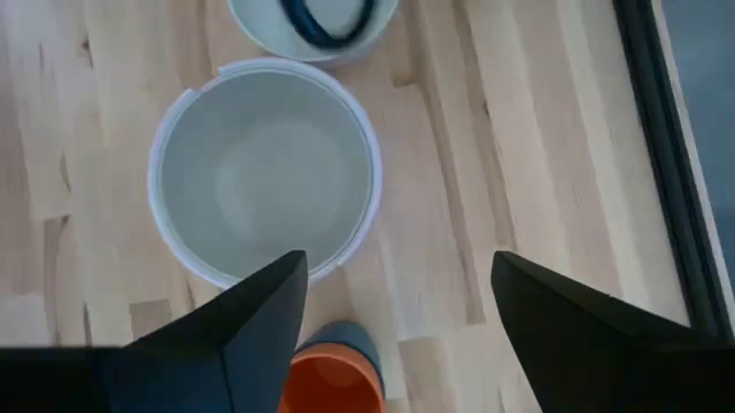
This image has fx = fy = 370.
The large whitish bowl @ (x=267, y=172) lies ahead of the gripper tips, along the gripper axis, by 11 inches.
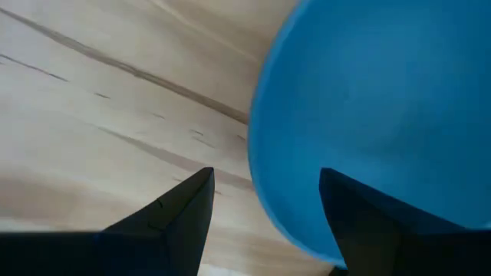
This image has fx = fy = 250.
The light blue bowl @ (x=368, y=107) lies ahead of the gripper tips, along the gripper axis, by 3 inches.
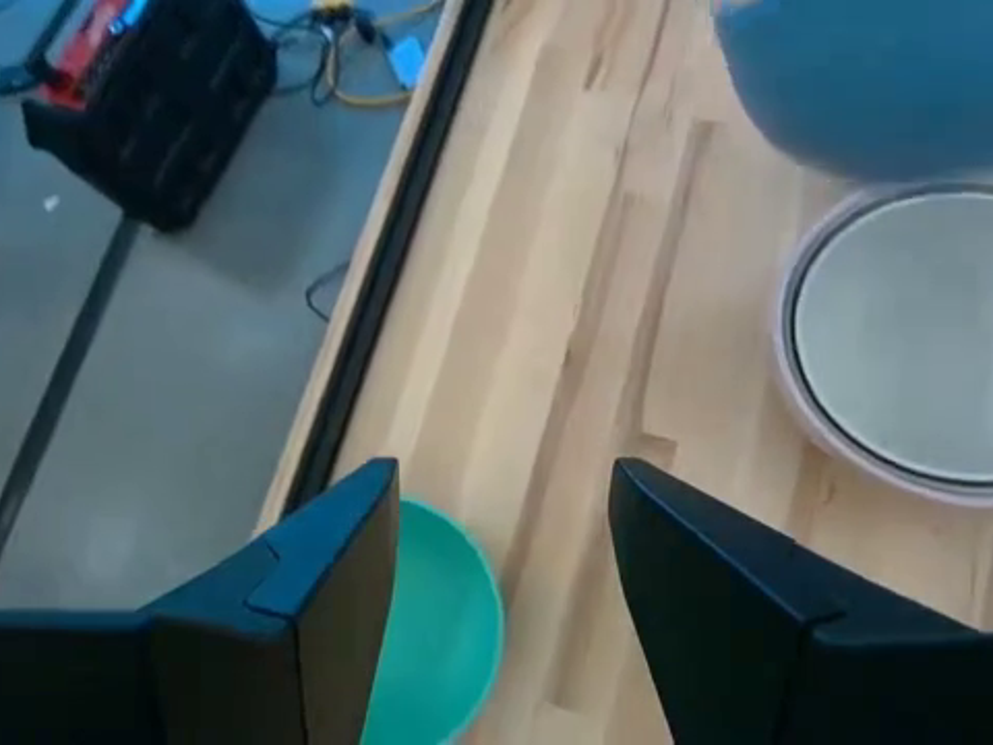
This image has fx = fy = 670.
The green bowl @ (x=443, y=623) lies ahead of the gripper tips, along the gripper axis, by 11 inches.
